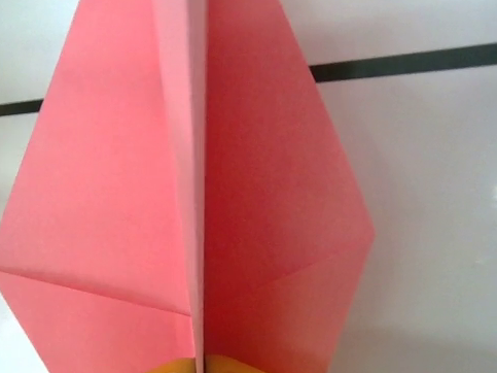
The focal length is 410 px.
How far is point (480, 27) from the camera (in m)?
0.075
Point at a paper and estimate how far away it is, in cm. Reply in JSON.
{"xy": [246, 214], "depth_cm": 8.3}
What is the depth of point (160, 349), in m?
0.092
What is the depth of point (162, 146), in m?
0.087
